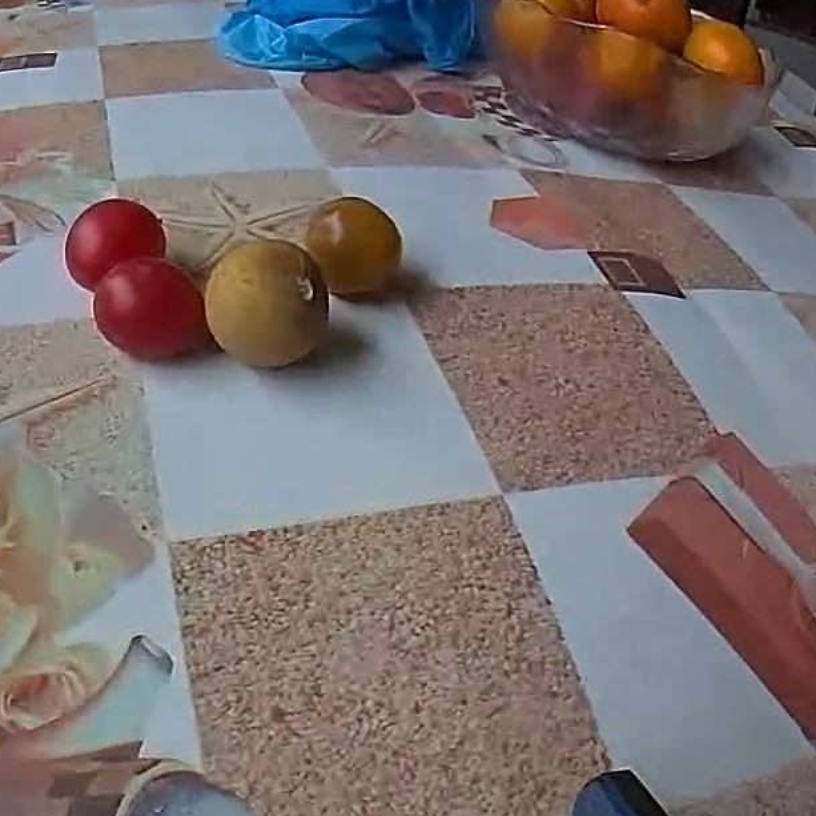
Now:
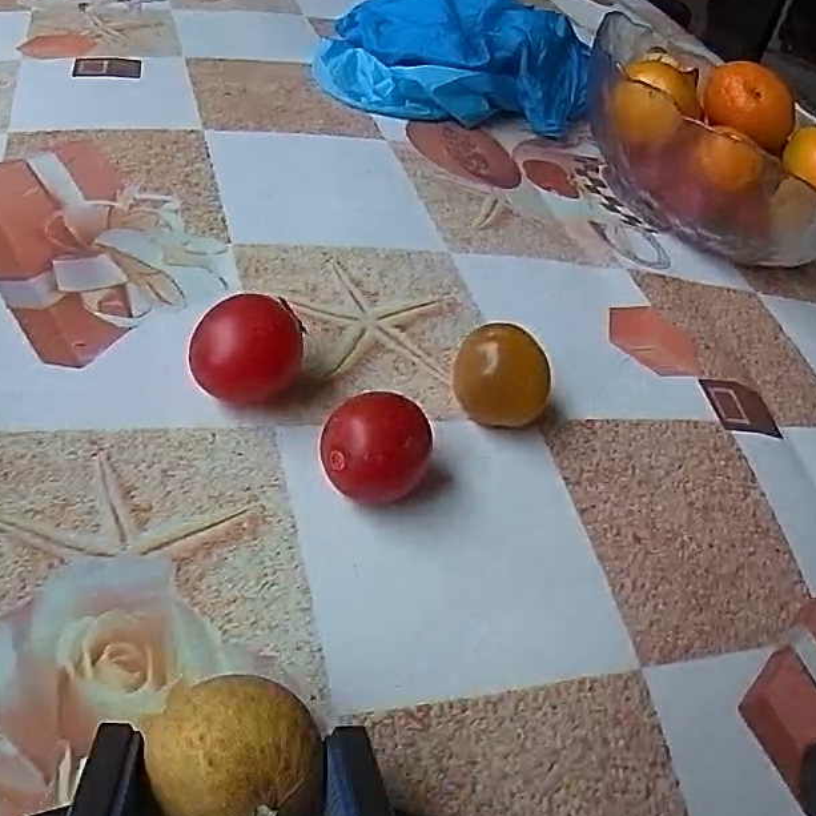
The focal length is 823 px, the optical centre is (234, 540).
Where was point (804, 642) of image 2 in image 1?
[710, 473]
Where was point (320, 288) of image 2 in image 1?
[193, 205]
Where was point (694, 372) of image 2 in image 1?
[583, 245]
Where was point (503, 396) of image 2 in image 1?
[350, 262]
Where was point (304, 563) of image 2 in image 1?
[147, 418]
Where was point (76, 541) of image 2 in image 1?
out of view
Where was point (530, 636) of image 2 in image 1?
[376, 467]
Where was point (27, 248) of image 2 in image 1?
out of view
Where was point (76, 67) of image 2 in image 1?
out of view
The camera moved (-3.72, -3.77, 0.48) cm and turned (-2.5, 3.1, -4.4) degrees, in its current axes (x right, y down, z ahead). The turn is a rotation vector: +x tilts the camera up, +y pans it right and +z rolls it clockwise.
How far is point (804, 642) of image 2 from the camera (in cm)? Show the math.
In image 1: (710, 473)
Lens distortion: too large to triangulate
Estimated depth ≈ 15.8 cm
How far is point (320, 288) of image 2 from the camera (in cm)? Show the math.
In image 1: (193, 205)
Lens distortion: too large to triangulate
Estimated depth ≈ 20.5 cm
